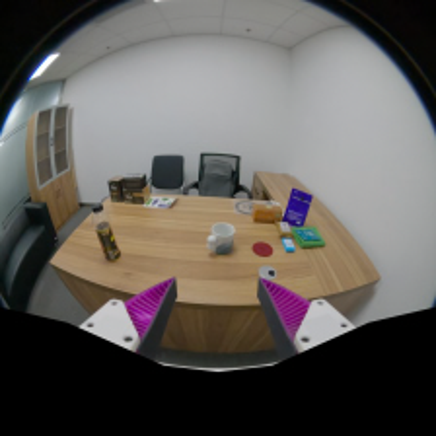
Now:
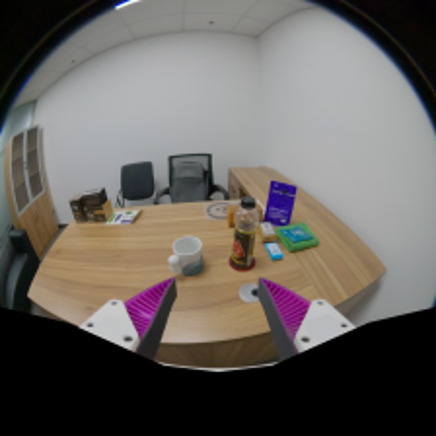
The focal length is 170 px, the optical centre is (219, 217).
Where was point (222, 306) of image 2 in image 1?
[245, 279]
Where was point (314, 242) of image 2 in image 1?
[321, 243]
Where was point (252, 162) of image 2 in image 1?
[275, 168]
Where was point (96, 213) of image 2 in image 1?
[135, 195]
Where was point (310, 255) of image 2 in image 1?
[316, 253]
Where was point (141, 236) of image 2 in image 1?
[178, 219]
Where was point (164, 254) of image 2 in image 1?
[200, 235]
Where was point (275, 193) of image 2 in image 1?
[294, 199]
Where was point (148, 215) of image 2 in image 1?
[183, 203]
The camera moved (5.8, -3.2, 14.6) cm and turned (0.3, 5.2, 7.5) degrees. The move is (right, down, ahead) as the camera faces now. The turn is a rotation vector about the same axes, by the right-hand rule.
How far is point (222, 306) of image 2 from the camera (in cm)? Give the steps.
In image 1: (245, 279)
Lens distortion: too large to triangulate
Depth by eye ~ 41.3 cm
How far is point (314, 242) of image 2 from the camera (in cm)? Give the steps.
In image 1: (321, 243)
Lens distortion: too large to triangulate
Depth by eye ~ 60.8 cm
